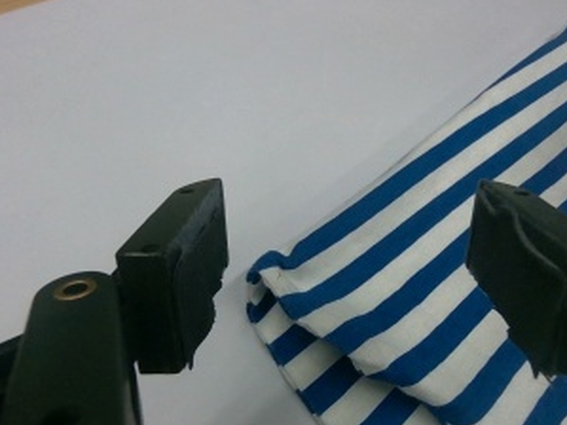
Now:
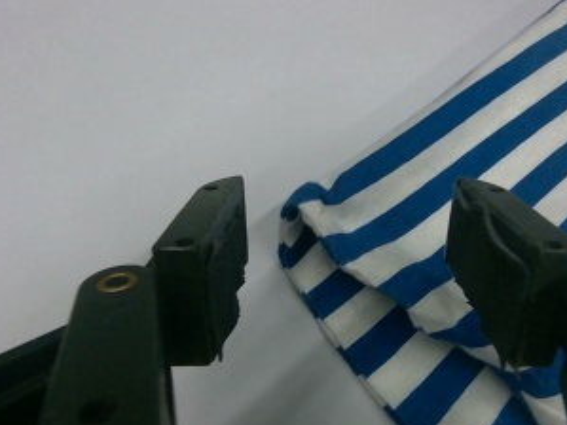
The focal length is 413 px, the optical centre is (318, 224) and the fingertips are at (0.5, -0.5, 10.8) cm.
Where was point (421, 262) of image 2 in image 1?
[364, 315]
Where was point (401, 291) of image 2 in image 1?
[342, 340]
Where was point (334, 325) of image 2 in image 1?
[292, 371]
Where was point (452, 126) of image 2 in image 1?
[392, 198]
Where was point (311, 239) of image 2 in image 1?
[272, 299]
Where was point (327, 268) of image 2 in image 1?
[286, 323]
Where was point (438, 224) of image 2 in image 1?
[382, 282]
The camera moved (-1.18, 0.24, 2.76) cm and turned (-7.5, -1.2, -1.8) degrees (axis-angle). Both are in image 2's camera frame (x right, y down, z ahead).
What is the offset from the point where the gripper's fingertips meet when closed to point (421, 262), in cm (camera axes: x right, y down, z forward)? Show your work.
Match in image 1: (364, 315)
Lens distortion: small
Without the rotation = (364, 315) rotated by (7.5, 1.2, 1.8) degrees = (370, 261)
Shift in x = 370 - 421 = -51 px
Pixels from centre = 370 - 318 = 52 px
Depth = (focal length · move right - pixels from centre · move ahead) / shift = (413 · (-1.18) - 52 · 2.76) / (-51) = (-487.34 - 143.52) / (-51) = -630.86 / (-51) = 12.4 cm
Right of the camera = (x - centre x) · depth / focal length = (421 - 318) · 12.4 / 413 = 3.1 cm
Down from the camera = (y - centre y) · depth / focal length = (262 - 224) · 12.4 / 413 = 1.1 cm
Offset = (right, down, depth) - fingertips = (3.1, 1.1, 12.4) - (0.5, -0.5, 10.8) = (2.6, 1.6, 1.6) cm
Between the fingers? no
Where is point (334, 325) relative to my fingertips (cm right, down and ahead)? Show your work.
Match in image 1: (292, 371)
Lens distortion: small
Without the rotation = (292, 371) rotated by (7.5, 1.2, 1.8) degrees = (298, 312)
Shift in x = 298 - 334 = -36 px
Pixels from centre = 298 - 318 = -20 px
Depth = (focal length · move right - pixels from centre · move ahead) / shift = (413 · (-1.18) - (-20) · 2.76) / (-36) = (-487.34 - (-55.2)) / (-36) = -432.14 / (-36) = 12.0 cm
Right of the camera = (x - centre x) · depth / focal length = (334 - 318) · 12.0 / 413 = 0.5 cm
Down from the camera = (y - centre y) · depth / focal length = (325 - 224) · 12.0 / 413 = 2.9 cm
Offset = (right, down, depth) - fingertips = (0.5, 2.9, 12.0) - (0.5, -0.5, 10.8) = (0.0, 3.4, 1.2) cm
Between the fingers? no
